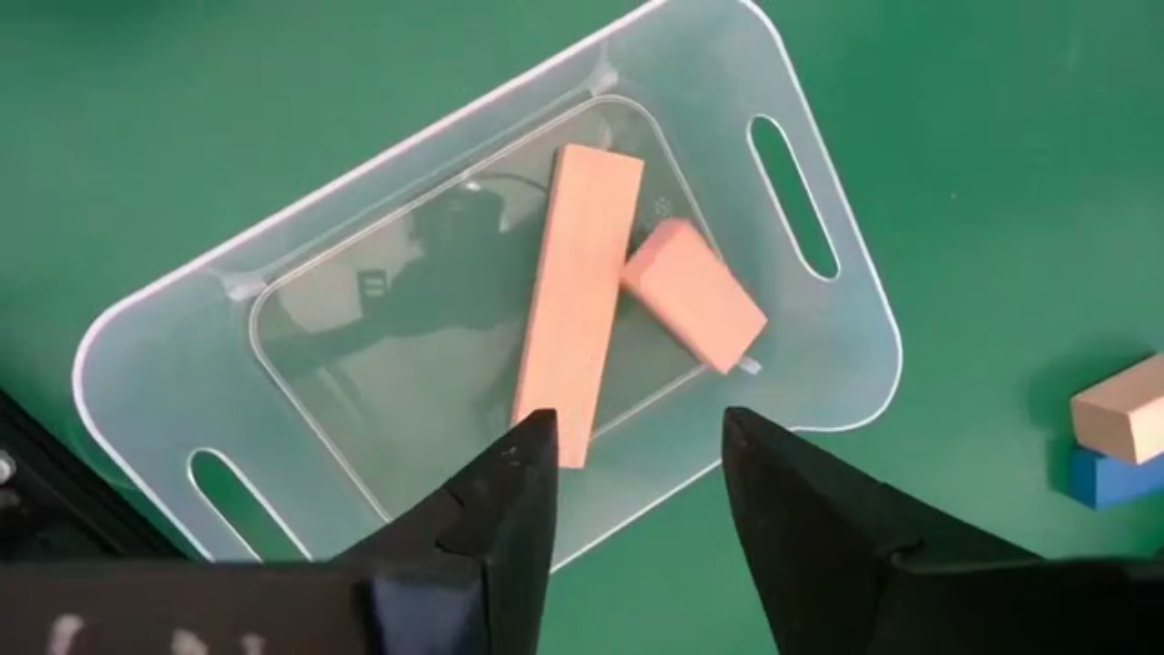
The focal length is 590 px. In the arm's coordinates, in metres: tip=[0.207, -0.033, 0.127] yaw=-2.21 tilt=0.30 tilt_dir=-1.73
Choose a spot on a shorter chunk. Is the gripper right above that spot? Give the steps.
Shorter chunk: pixel (693, 290)
Going straight down, the gripper lands at: (536, 324)
Gap right in the picture ≈ 0.060 m
Gap up in the picture ≈ 0.011 m
Picture right, in the arm's axes = (cos(yaw), sin(yaw)) = (cos(-2.21), sin(-2.21)) = (-0.597, -0.803)
Picture up, in the arm's axes = (-sin(yaw), cos(yaw)) = (0.803, -0.597)
Move = gap right × picture right + gap up × picture up = 0.060 × (-0.597, -0.803) + 0.011 × (0.803, -0.597) = (-0.027, -0.055) m
New position = tip + move = (0.207, -0.033) + (-0.027, -0.055) = (0.180, -0.088) m
Length of the move = √((-0.027)² + (-0.055)²) = 0.061 m
Lined up (within 0.02 m)? 0.061 ≥ 0.02, so no
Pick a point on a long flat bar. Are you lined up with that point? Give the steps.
Long flat bar: pixel (581, 299)
Going straight down, the gripper lands at: (536, 324)
Gap right in the picture ≈ 0.016 m
Gap up in the picture ≈ 0.009 m
Picture right, in the arm's axes = (cos(yaw), sin(yaw)) = (cos(-2.21), sin(-2.21)) = (-0.597, -0.803)
Picture up, in the arm's axes = (-sin(yaw), cos(yaw)) = (0.803, -0.597)
Move = gap right × picture right + gap up × picture up = 0.016 × (-0.597, -0.803) + 0.009 × (0.803, -0.597) = (-0.002, -0.018) m
New position = tip + move = (0.207, -0.033) + (-0.002, -0.018) = (0.205, -0.051) m
Length of the move = √((-0.002)² + (-0.018)²) = 0.018 m
Lined up (within 0.02 m)? 0.018 < 0.02, so yes
